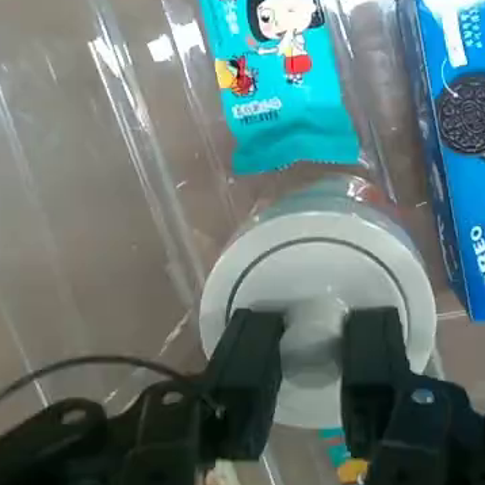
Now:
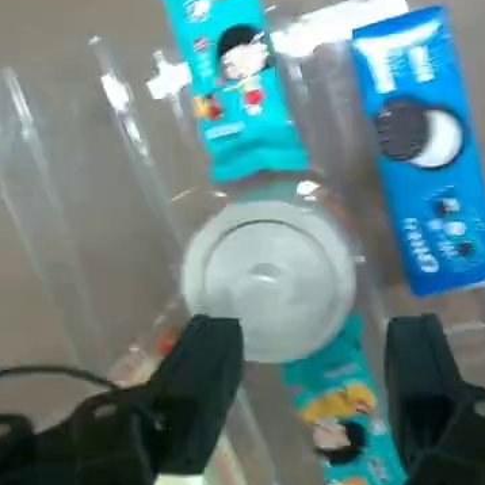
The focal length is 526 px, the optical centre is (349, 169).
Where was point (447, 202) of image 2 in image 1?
out of view
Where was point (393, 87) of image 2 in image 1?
[464, 60]
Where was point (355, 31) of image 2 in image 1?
out of view
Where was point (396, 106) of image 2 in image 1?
[469, 85]
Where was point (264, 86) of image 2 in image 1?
[312, 50]
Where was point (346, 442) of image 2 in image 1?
out of view
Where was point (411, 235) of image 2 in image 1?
[476, 248]
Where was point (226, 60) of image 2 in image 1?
[263, 12]
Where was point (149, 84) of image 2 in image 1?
[151, 40]
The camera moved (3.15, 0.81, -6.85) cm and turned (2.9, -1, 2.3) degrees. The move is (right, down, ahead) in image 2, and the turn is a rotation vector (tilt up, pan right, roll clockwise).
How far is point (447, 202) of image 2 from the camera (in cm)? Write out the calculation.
Same point in image 1: out of view, so can't triangulate
Depth by eye ≈ 32.8 cm
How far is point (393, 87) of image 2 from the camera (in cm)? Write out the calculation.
Same point in image 1: (464, 60)
Lens distortion: small
Corrected for the turn = (464, 60) rotated by (-2.9, 1, -2.3) degrees = (469, 82)
Shift in x = 469 − 393 = 76 px
Pixels from centre = 469 − 349 = 120 px
Depth = (focal length × move right − pixels from centre × move ahead) / shift = (526 × 3.15 − 120 × (-6.85)) / 76 = (1656.9 − (-822)) / 76 = 2478.9 / 76 = 32.6 cm
